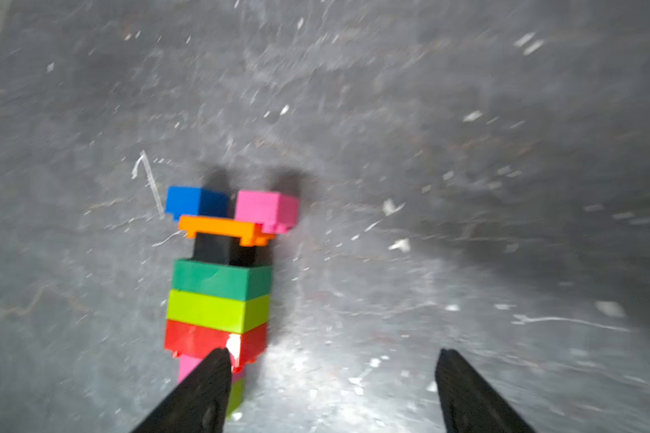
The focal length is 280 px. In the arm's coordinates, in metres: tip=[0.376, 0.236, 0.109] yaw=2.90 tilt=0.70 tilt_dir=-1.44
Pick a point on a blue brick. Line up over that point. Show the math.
Blue brick: at (189, 200)
Spot straight below the gripper: (383, 310)
Error right in the image ~ -0.137 m
Error up in the image ~ 0.068 m
Image right, in the arm's axes = (cos(yaw), sin(yaw)) = (cos(2.90), sin(2.90)) = (-0.971, 0.239)
Image up, in the arm's axes = (-sin(yaw), cos(yaw)) = (-0.239, -0.971)
Move = error right * image right + error up * image up = -0.137 * (-0.971, 0.239) + 0.068 * (-0.239, -0.971) = (0.117, -0.099) m
Target = tip + move = (0.376, 0.236) + (0.117, -0.099) = (0.493, 0.137) m
Distance to move = sqrt(0.117**2 + (-0.099)**2) = 0.153 m
Lined up before moving (within 0.02 m)? 0.153 >= 0.02, so no
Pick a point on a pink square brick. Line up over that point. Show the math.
Pink square brick: at (270, 208)
Spot straight below the gripper: (383, 310)
Error right in the image ~ -0.068 m
Error up in the image ~ 0.060 m
Image right, in the arm's axes = (cos(yaw), sin(yaw)) = (cos(2.90), sin(2.90)) = (-0.971, 0.239)
Image up, in the arm's axes = (-sin(yaw), cos(yaw)) = (-0.239, -0.971)
Move = error right * image right + error up * image up = -0.068 * (-0.971, 0.239) + 0.060 * (-0.239, -0.971) = (0.052, -0.075) m
Target = tip + move = (0.376, 0.236) + (0.052, -0.075) = (0.428, 0.161) m
Distance to move = sqrt(0.052**2 + (-0.075)**2) = 0.091 m
Lined up before moving (within 0.02 m)? 0.091 >= 0.02, so no
